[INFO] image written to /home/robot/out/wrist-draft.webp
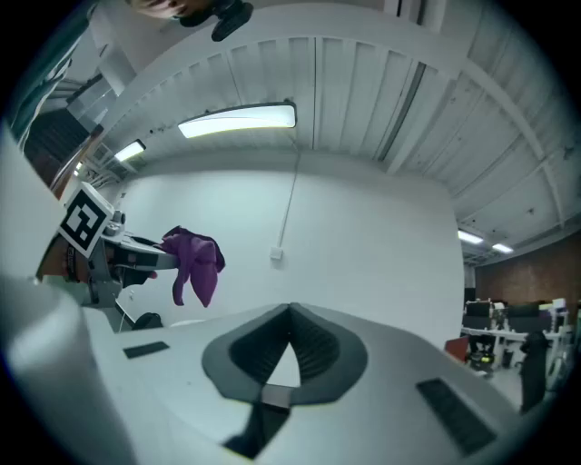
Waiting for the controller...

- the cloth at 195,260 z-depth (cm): 18.7
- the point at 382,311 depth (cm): 84.8
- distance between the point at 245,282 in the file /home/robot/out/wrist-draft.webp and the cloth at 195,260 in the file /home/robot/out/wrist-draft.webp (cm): 92.1
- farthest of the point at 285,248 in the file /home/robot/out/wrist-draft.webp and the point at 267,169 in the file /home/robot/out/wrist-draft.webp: point at 267,169 in the file /home/robot/out/wrist-draft.webp
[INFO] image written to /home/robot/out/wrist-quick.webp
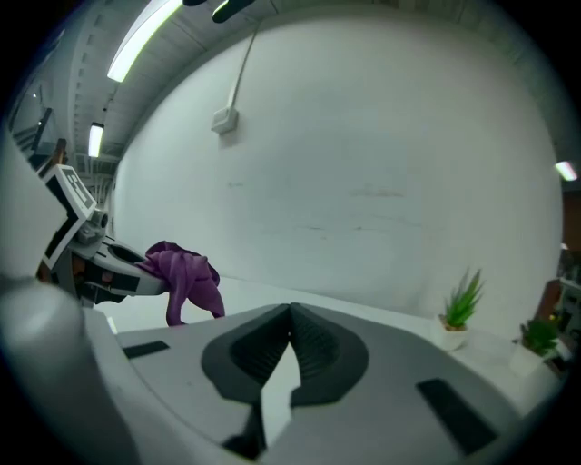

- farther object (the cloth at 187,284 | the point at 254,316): cloth at 187,284
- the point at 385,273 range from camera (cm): 29.8
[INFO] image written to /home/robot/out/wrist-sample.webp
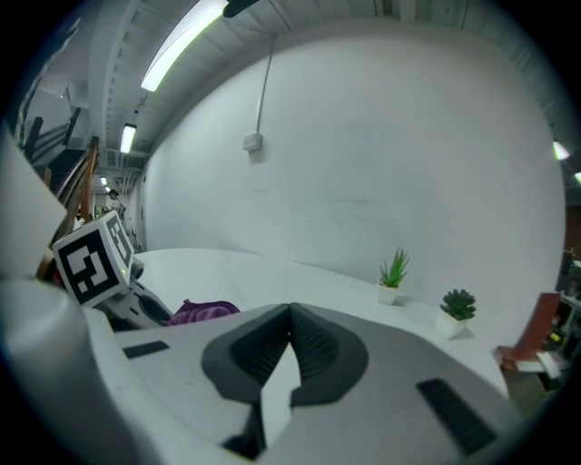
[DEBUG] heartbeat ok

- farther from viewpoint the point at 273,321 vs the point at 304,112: point at 304,112
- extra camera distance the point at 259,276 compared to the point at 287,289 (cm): 7.6
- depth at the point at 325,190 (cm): 50.4
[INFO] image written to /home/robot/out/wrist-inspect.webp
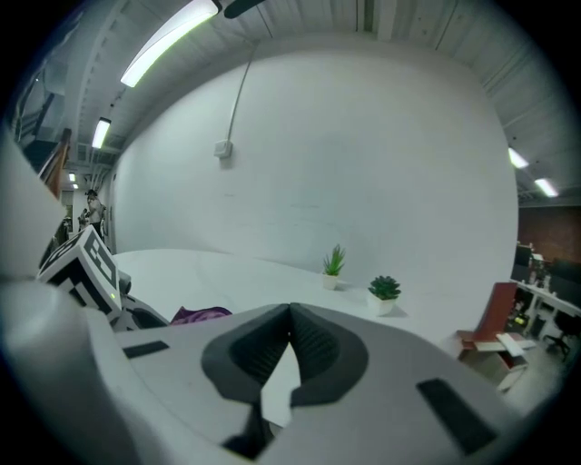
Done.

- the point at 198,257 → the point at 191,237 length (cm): 29.0
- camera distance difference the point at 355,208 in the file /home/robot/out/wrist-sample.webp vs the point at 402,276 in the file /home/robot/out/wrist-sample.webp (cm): 19.5
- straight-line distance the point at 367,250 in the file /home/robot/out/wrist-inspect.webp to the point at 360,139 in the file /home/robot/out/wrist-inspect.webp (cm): 48.9
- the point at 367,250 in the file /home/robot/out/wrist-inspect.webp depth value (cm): 52.5
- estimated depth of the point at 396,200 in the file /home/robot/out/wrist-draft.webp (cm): 113.0
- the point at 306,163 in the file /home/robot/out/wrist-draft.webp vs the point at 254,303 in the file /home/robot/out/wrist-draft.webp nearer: point at 254,303 in the file /home/robot/out/wrist-draft.webp
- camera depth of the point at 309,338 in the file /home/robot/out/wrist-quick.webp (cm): 7.6
